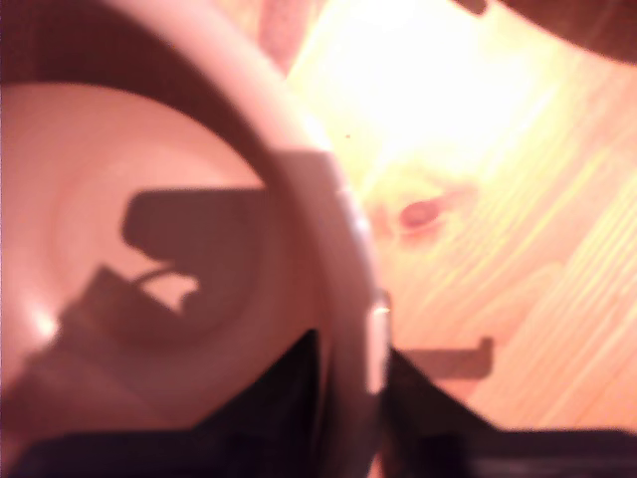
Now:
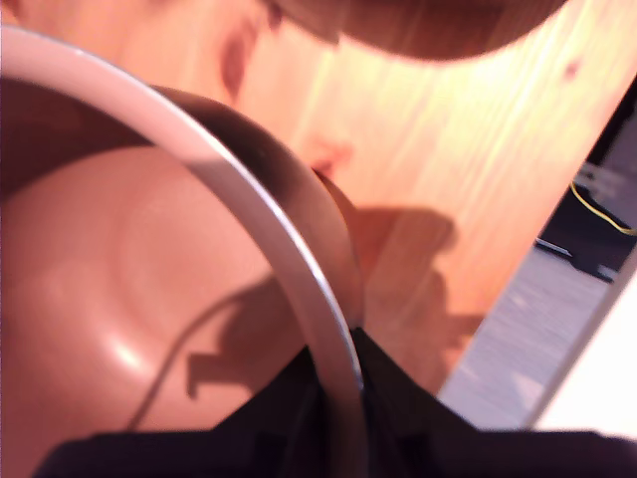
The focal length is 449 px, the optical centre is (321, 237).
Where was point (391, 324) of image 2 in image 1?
hidden
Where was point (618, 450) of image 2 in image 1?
on the gripper
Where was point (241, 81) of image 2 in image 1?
[293, 17]
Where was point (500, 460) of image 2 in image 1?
on the gripper
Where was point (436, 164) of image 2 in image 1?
[611, 206]
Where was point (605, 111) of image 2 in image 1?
out of view
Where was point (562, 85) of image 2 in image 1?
out of view
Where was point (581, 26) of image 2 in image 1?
out of view
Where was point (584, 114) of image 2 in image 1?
out of view
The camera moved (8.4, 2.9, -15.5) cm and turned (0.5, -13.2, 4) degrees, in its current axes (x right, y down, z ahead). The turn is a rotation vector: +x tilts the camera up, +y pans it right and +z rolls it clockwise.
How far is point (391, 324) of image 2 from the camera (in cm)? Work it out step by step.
In image 1: hidden, so can't triangulate
Depth by eye ≈ 34.9 cm
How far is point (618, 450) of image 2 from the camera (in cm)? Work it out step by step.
In image 1: it moves with the camera, so can't triangulate
Depth by eye ≈ 5.3 cm
